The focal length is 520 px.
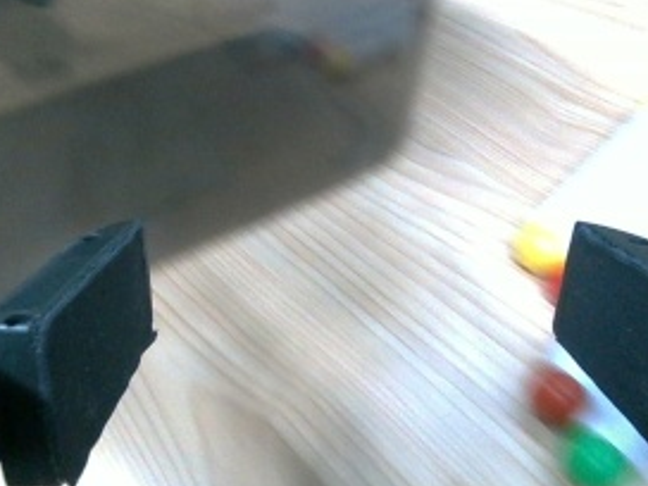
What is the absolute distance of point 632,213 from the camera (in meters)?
0.168

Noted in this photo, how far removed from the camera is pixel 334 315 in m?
0.164

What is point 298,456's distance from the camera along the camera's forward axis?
138mm

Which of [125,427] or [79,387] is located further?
[125,427]

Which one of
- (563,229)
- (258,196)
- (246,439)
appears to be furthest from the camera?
(258,196)

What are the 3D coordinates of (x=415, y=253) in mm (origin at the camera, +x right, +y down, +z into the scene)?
(31, 3, 178)

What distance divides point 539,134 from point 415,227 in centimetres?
7.3

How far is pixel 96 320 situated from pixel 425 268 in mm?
121

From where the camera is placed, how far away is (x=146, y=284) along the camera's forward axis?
0.088 metres

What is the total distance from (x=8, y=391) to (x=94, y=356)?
0.041 ft

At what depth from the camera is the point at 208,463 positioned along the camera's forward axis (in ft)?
0.451

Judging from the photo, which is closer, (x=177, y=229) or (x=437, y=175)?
(x=177, y=229)

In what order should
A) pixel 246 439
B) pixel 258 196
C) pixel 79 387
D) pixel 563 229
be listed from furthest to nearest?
pixel 258 196 → pixel 563 229 → pixel 246 439 → pixel 79 387

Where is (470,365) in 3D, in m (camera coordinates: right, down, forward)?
(0.042, 0.035, 0.153)

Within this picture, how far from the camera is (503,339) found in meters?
0.158

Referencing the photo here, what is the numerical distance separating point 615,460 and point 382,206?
10.4cm

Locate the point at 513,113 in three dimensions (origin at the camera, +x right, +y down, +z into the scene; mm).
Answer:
(80, -55, 221)

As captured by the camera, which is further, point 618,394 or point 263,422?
point 263,422

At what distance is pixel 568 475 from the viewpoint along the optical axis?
0.128 m

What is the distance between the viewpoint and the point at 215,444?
14.0 cm

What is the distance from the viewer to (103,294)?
0.073 metres

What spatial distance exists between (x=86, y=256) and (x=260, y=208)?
0.115 m

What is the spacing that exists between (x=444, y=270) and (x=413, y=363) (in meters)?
0.035
